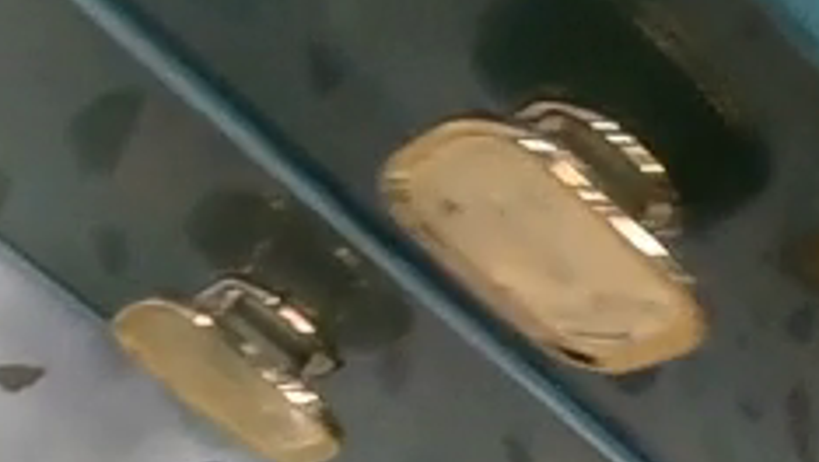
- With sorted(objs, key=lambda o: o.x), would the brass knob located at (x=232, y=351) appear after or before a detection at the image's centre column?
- before
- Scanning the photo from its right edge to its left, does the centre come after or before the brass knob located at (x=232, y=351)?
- before
